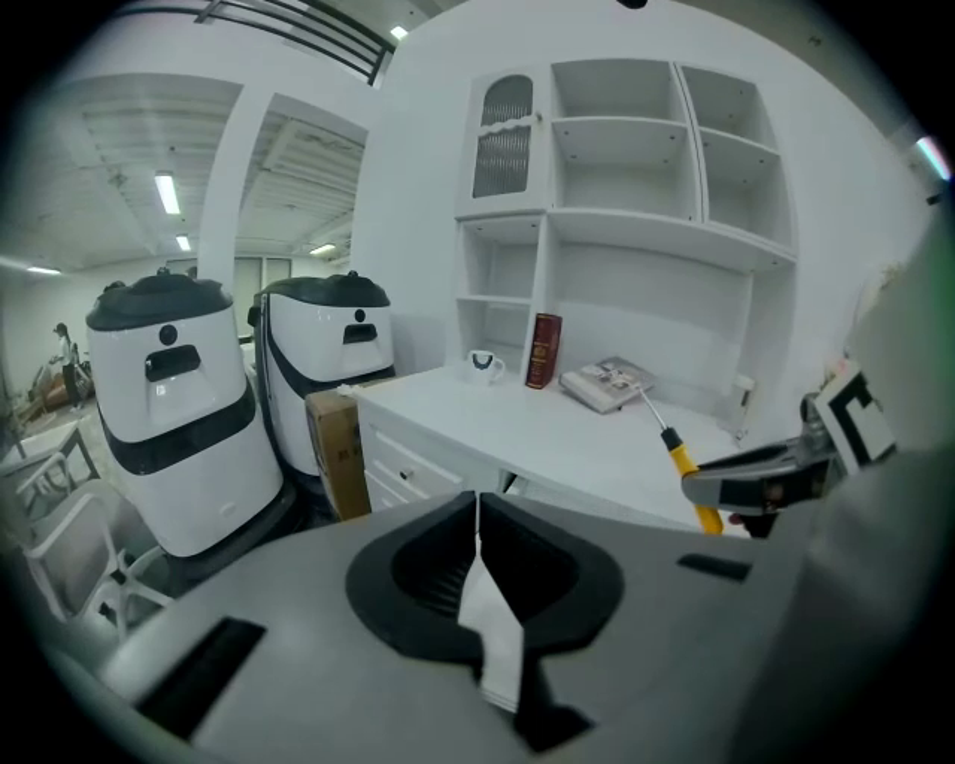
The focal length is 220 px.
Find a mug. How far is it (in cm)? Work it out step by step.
Location: (482, 364)
Opposite edges: (466, 368), (505, 368)
Span in pixels = 505 - 466 = 39 px
True span ~ 11.6 cm
Distance = focal length * true span / span in pixels = 220 * 11.6 / 39 = 65.4 cm
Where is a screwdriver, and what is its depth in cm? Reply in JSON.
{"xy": [672, 439], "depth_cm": 17.1}
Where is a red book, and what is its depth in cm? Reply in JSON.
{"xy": [545, 346], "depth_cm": 64.4}
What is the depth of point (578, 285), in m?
0.751
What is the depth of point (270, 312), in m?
0.718
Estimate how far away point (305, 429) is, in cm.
80.0
